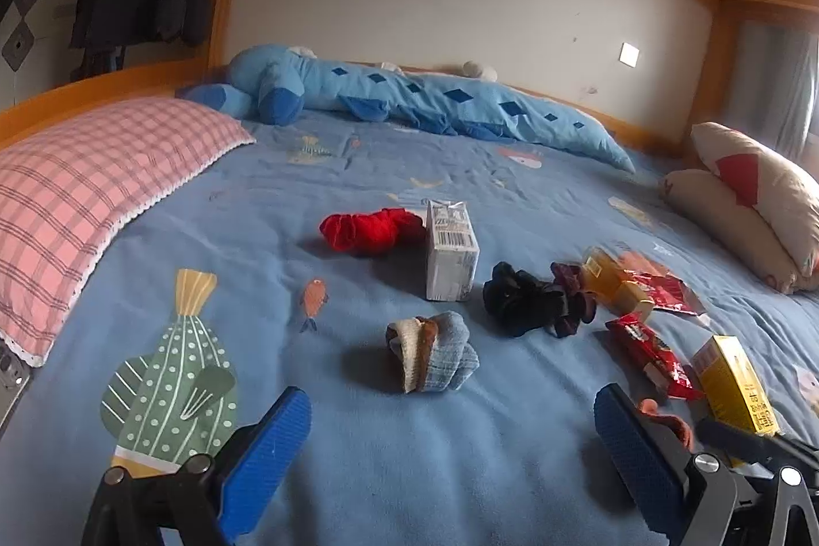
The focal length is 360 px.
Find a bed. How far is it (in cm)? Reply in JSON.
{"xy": [393, 510], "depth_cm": 15.4}
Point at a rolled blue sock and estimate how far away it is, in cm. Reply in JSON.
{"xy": [436, 358], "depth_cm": 20.4}
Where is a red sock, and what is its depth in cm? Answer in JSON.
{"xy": [370, 231], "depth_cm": 31.8}
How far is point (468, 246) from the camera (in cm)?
28.5
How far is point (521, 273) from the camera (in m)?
0.31
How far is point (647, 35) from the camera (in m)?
1.03
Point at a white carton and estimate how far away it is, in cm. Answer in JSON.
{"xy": [451, 251], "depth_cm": 28.0}
